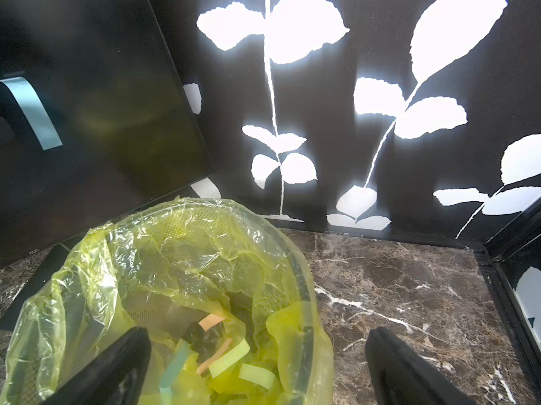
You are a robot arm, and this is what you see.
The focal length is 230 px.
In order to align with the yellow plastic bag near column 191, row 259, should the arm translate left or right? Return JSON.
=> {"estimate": "left"}
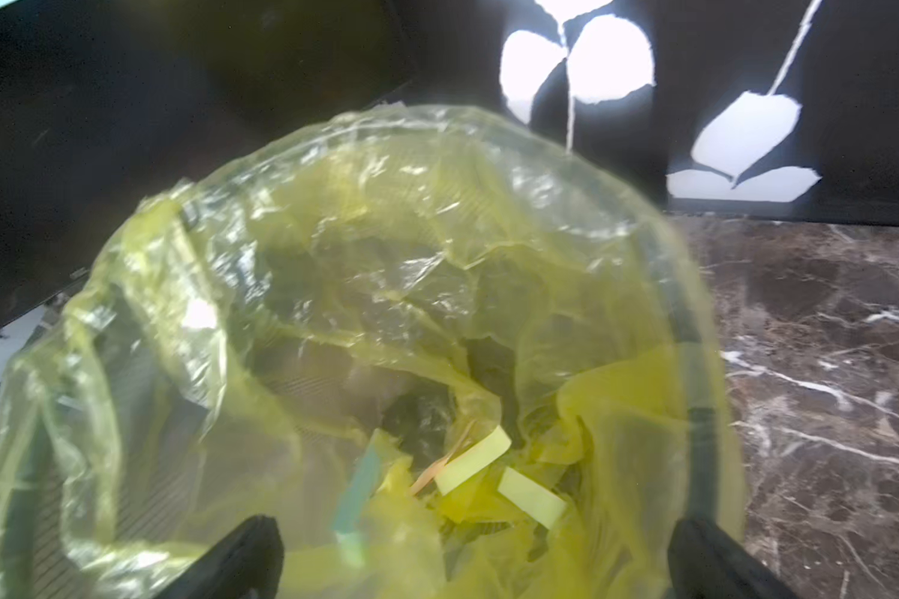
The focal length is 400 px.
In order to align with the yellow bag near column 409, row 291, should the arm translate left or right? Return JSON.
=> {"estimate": "left"}
